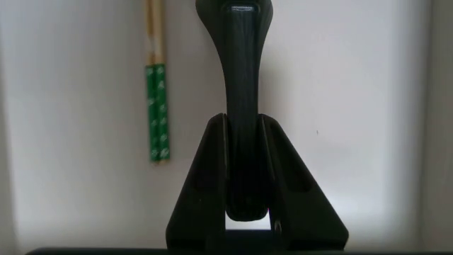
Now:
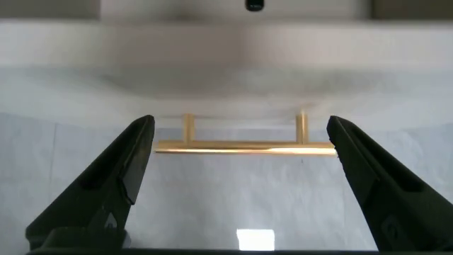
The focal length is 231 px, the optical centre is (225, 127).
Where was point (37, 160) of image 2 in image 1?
out of view
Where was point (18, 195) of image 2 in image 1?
out of view
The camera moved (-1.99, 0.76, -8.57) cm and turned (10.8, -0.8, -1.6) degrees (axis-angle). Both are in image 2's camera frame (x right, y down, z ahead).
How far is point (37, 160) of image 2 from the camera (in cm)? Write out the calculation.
Match in image 1: out of view, so can't triangulate
Depth by eye ~ 66.7 cm
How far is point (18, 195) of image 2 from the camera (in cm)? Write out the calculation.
Match in image 1: out of view, so can't triangulate
Depth by eye ~ 65.3 cm
